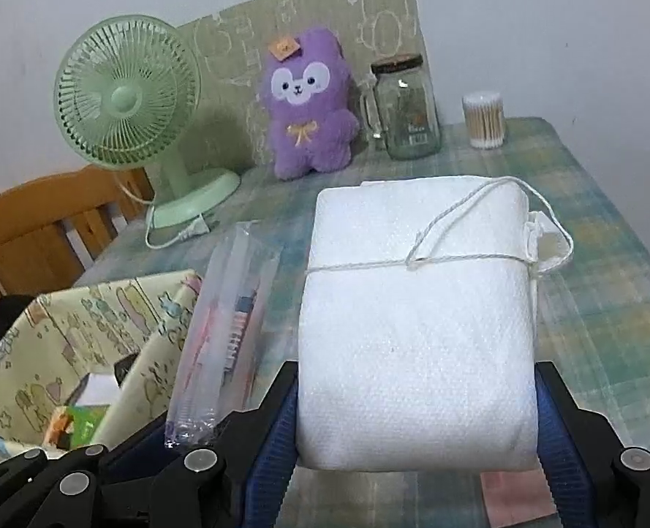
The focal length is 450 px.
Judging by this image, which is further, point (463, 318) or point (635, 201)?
point (635, 201)

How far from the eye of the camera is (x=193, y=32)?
27.12 inches

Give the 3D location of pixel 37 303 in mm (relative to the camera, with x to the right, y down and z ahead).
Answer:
(-270, 36, 355)

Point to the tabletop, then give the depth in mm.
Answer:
(605,281), 307 mm

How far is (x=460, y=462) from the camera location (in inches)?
4.02

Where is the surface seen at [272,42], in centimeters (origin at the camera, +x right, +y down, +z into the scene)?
(-10.1, -36.2, 68.3)

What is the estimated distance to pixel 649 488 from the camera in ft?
0.181

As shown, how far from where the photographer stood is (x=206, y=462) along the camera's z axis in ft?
0.265

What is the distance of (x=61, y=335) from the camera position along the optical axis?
0.371 metres

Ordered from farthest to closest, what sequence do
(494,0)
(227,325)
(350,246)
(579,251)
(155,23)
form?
(494,0) → (155,23) → (579,251) → (227,325) → (350,246)

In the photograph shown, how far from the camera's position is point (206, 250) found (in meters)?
0.575

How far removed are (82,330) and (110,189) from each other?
1.909ft

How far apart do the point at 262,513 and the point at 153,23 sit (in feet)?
2.041

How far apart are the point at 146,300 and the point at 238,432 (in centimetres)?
25.6

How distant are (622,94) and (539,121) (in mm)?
177

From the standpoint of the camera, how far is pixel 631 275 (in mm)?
301

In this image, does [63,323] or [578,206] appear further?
[578,206]

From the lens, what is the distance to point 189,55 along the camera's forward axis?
566mm
